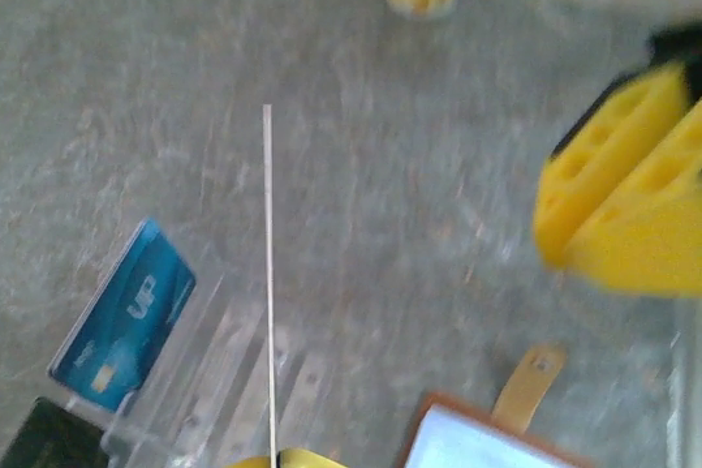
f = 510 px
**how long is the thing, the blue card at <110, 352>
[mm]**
86 mm

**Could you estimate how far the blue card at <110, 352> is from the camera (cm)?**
23.7 cm

